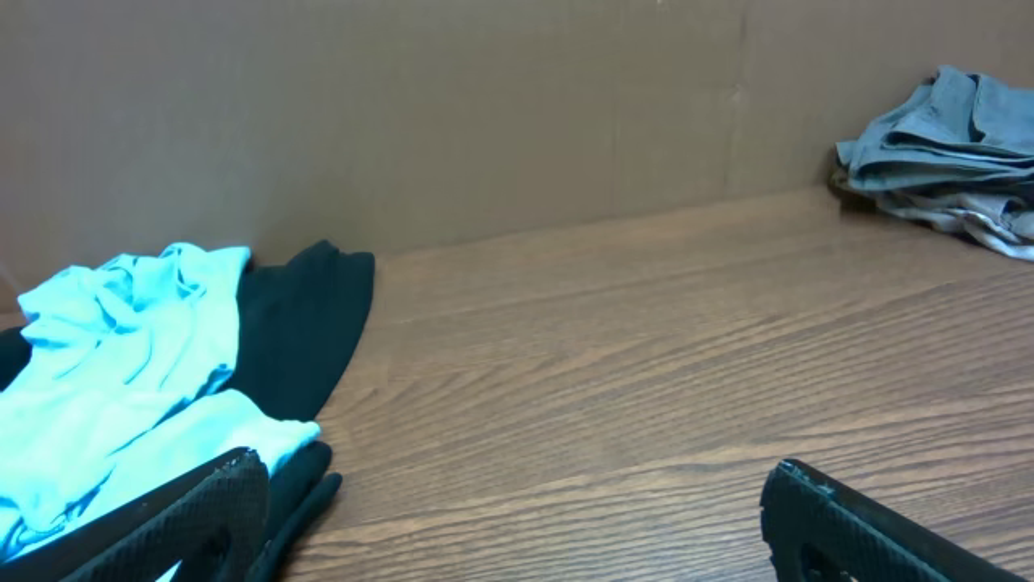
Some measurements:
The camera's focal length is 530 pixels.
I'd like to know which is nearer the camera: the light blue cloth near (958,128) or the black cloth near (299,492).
the black cloth

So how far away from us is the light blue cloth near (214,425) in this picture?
0.329 m

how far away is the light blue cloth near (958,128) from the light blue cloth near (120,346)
0.847 m

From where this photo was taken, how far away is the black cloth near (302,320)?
0.460 m

